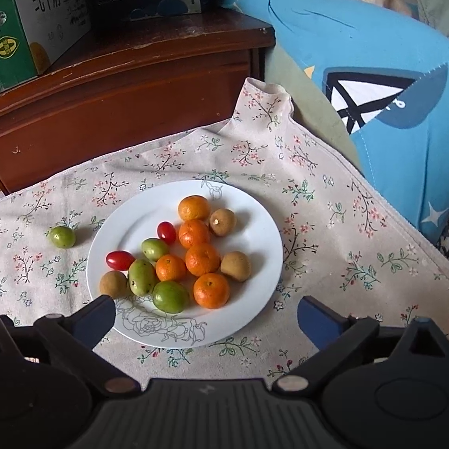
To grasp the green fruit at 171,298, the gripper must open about 3.3 cm.
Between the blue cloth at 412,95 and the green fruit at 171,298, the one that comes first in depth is the blue cloth.
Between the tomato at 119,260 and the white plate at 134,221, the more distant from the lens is the white plate.
